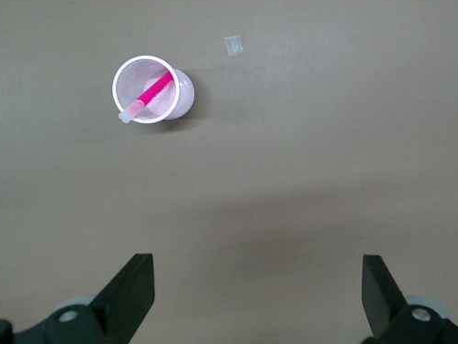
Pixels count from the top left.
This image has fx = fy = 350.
Give the up/down error between the gripper's forward axis and the cup, measured in the wrist camera view. A rough figure will do.
Answer:
0.11 m up
From the jaws, how far left or right is the cup? A rough figure will do.
Answer:
0.19 m to the left
lateral offset of the pink marker from the gripper fingers? A rough figure will do.
Answer:
0.17 m to the left
Operator here: in the gripper camera, should I jog up or down to aim at the pink marker?
Answer:
up
fingertips to the pink marker, forward component along the tool axis only? A rough figure will do.
Answer:
0.34 m
Going 0.7 m along the direction the fingers point: short of the cup still? True or false?
Answer:
false
